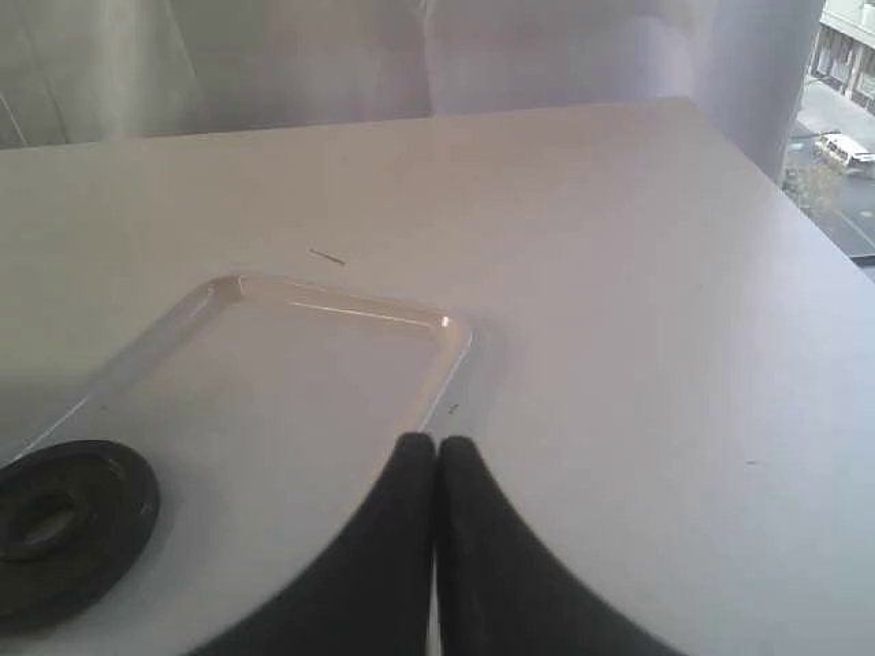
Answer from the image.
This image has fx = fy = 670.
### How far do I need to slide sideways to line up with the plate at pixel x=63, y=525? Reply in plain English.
168 millimetres left to line up with the plate at pixel x=63, y=525.

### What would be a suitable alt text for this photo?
A robot gripper points over a pale table holding a shallow tray and a dark disc, with a street visible outside.

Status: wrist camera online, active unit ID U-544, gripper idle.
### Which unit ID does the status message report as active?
U-544

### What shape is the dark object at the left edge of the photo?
Round, with a raised ring in the middle

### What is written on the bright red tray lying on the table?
The tray isn't red; it's pale, with no visible writing.

